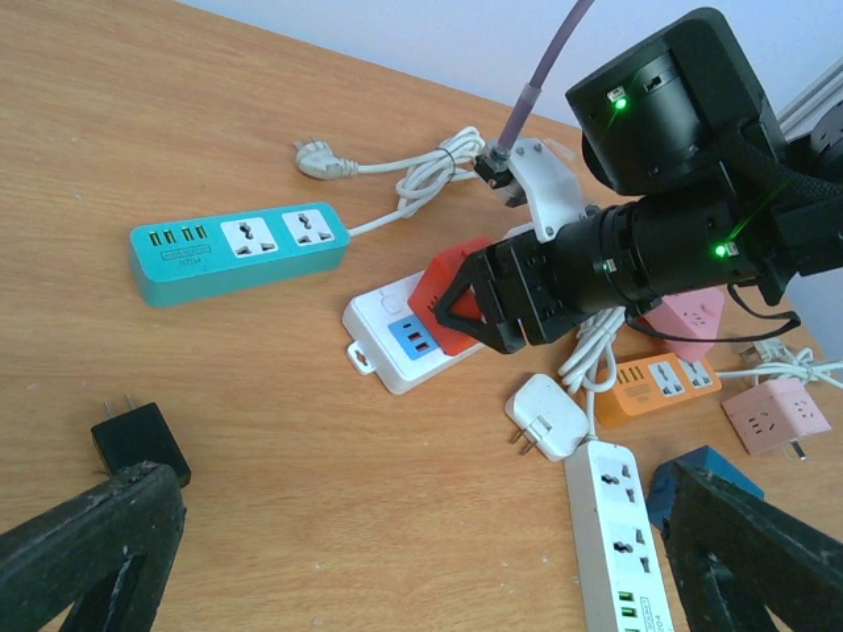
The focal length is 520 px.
- A person faces the camera. To push the teal USB socket toward the white corded plug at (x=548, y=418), which way should they slide it, their left or right?
A) left
B) right
- A)
- Nudging the teal USB socket so it sits nearer the image's vertical centre line means moving it which way, left or right?
A) left
B) right
- B)
- To push the white corded plug away from the gripper, which side of it should your hand go on, right or left, as seen from the camera?
A) right
B) left
- B)
